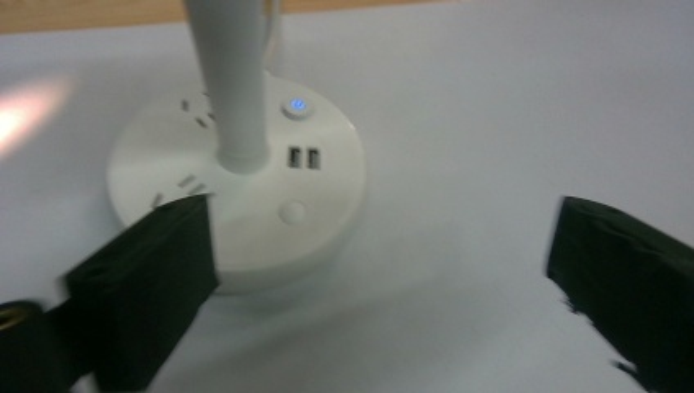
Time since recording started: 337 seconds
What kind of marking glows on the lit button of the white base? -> a blue power symbol
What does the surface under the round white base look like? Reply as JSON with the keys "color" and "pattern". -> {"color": "pale grey-white", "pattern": "plain"}
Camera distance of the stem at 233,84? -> 4.7 in
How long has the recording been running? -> 337 seconds
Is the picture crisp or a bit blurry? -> a bit blurry
